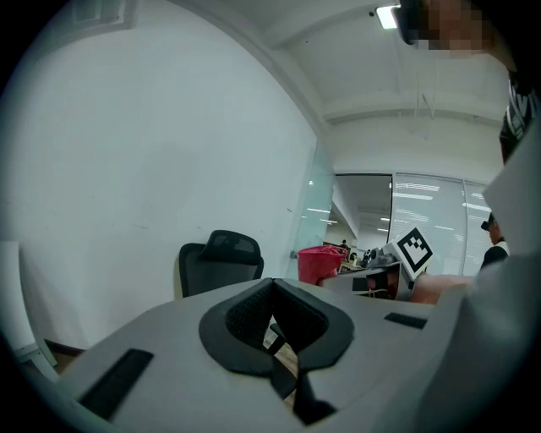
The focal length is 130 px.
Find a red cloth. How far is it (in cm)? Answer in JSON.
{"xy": [318, 262], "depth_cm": 17.4}
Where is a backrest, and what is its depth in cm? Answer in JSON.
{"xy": [230, 259], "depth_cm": 68.1}
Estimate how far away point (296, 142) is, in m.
1.226
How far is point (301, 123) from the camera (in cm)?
126.9
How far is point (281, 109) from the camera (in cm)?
102.6
